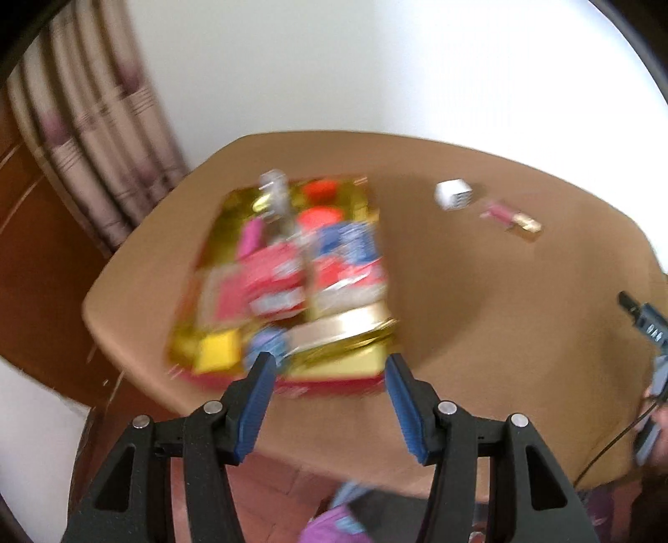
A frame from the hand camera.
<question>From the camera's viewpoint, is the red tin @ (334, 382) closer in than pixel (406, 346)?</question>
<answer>yes</answer>
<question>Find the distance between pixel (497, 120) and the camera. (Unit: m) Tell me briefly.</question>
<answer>About 0.381 metres from the camera.</answer>
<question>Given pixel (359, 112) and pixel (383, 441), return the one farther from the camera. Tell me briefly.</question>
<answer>Pixel (359, 112) is the farther one.</answer>
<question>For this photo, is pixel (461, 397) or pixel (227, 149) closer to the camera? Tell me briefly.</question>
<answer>pixel (461, 397)</answer>
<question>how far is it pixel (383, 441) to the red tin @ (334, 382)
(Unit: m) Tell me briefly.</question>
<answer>Just about 0.066 metres.</answer>
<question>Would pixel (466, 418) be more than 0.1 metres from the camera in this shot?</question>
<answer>no</answer>
